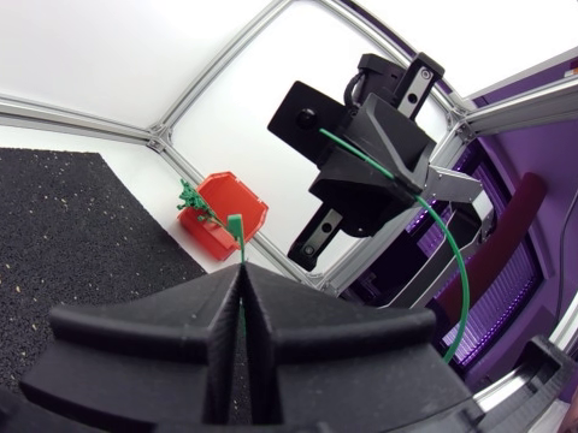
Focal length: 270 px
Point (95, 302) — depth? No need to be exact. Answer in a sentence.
I'd say 213 millimeters.
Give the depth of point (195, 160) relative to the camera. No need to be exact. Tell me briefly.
Approximately 811 millimeters.
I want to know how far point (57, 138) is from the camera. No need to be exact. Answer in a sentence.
It's 353 millimeters away.
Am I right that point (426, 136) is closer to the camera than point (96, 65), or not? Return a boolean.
True
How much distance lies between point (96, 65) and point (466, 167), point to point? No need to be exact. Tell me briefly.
Around 2961 millimeters, point to point.
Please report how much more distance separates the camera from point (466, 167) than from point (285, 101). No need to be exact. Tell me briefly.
About 2163 millimeters.
